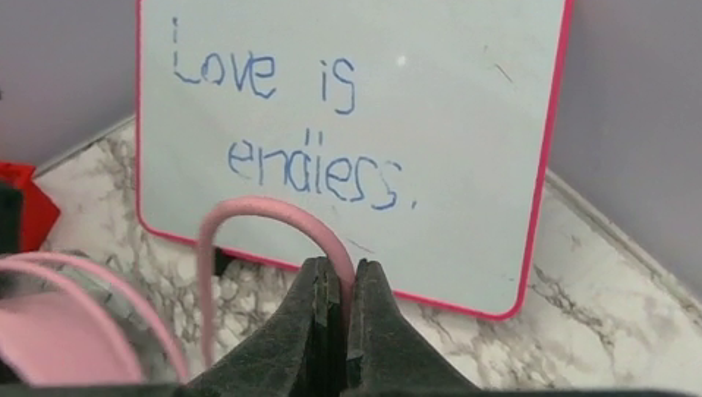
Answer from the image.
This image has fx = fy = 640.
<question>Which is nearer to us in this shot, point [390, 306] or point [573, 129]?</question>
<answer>Point [390, 306], it seems.</answer>
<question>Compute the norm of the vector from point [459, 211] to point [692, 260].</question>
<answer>Roughly 21.3 cm in a straight line.</answer>
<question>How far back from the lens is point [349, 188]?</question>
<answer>I'd estimate 58.9 cm.</answer>
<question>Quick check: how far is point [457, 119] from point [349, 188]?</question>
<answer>I get 12.1 cm.</answer>
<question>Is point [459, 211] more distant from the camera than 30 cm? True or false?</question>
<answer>true</answer>
